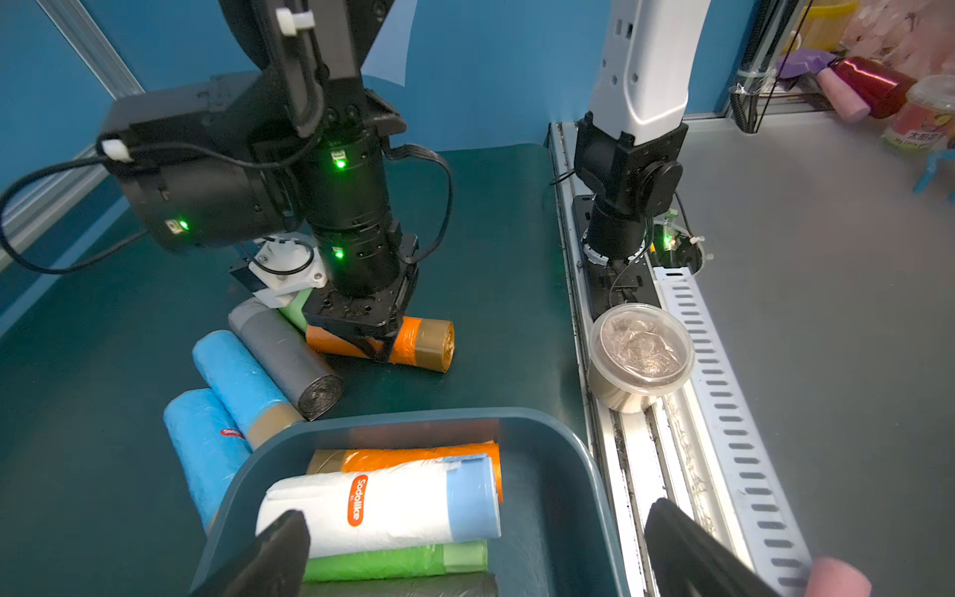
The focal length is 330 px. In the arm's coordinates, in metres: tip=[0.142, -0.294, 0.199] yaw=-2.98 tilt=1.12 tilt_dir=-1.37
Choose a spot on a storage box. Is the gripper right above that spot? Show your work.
Storage box: pixel (584, 465)
Spot straight below the gripper: (489, 555)
Offset right in the picture: about 0.062 m
Offset up in the picture: about 0.041 m
Picture right, in the arm's axes = (cos(yaw), sin(yaw)) = (cos(-2.98), sin(-2.98)) = (-0.987, -0.161)
Picture up, in the arm's axes = (-sin(yaw), cos(yaw)) = (0.161, -0.987)
Move = offset right * picture right + offset up * picture up = 0.062 * (-0.987, -0.161) + 0.041 * (0.161, -0.987) = (-0.055, -0.050) m
Target = tip + move = (0.142, -0.294) + (-0.055, -0.050) = (0.087, -0.344) m
Distance to move = sqrt((-0.055)^2 + (-0.050)^2) = 0.074 m
Lined up (within 0.02 m)? 0.074 >= 0.02, so no
